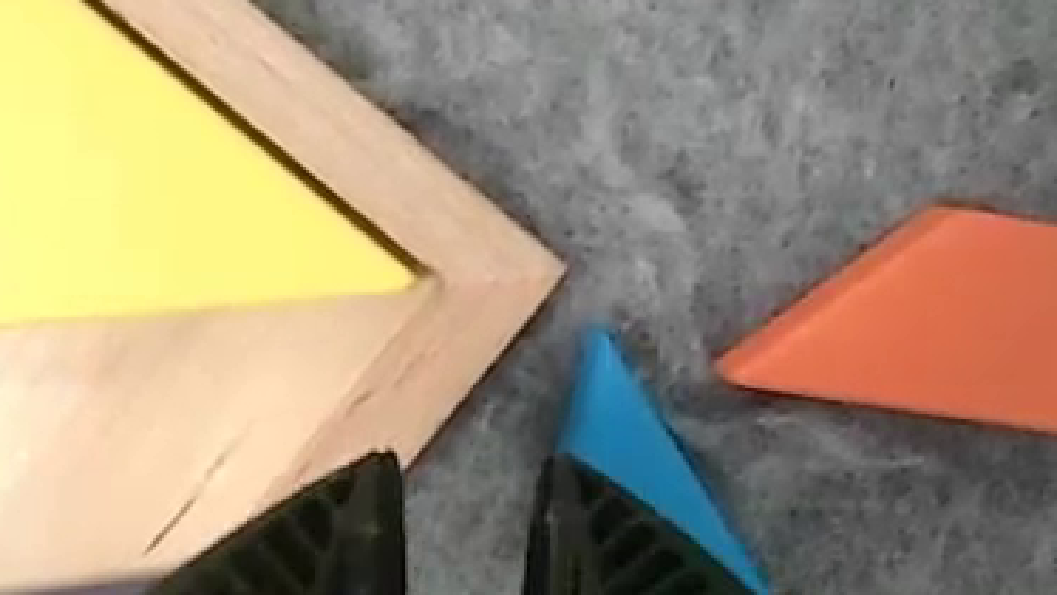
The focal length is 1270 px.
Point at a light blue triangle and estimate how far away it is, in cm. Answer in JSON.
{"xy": [656, 463], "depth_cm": 15.2}
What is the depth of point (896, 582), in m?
0.166
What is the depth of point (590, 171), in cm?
15.5
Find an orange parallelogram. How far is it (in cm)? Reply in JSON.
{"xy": [1004, 321], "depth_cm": 15.4}
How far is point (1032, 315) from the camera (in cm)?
15.5
